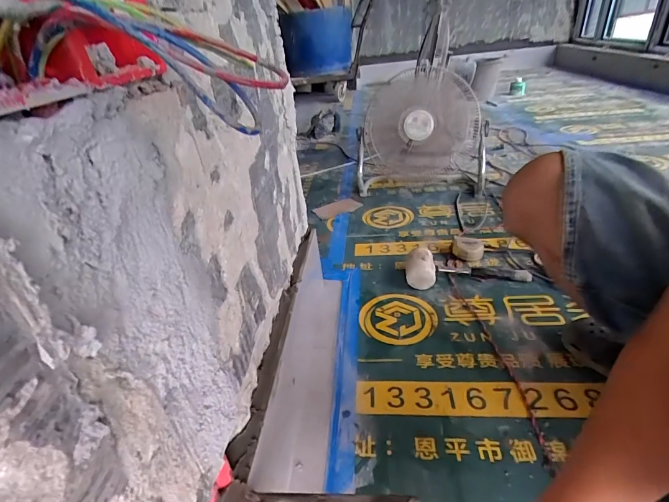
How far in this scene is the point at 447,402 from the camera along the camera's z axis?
0.62 metres

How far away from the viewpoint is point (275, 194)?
54.9cm

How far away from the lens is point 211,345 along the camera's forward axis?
0.33 m

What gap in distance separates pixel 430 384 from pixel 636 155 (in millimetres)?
1601

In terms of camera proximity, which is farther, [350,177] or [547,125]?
[547,125]

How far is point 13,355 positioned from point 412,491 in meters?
0.54

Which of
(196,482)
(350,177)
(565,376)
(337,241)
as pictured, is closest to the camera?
(196,482)

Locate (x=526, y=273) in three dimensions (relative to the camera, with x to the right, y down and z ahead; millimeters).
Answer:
(465, 55, 869)

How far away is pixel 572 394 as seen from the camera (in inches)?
24.00

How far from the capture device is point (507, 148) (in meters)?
1.75

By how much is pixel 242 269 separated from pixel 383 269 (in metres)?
0.62

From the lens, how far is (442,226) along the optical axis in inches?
44.85

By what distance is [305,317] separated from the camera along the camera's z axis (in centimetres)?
81.7

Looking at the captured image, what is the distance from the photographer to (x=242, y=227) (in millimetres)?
414

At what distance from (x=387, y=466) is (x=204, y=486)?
0.33 meters

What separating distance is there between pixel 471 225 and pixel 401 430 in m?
0.72

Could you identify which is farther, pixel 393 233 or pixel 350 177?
pixel 350 177

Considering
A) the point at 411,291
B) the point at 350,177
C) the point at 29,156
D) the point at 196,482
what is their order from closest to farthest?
the point at 29,156
the point at 196,482
the point at 411,291
the point at 350,177

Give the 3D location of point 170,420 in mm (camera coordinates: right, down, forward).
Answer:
(-120, 124, 263)

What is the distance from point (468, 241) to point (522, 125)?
1509 mm

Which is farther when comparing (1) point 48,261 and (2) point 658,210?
(2) point 658,210

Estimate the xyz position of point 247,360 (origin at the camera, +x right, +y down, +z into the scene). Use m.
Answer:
(-0.098, 0.124, 0.405)

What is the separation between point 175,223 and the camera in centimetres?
27.9
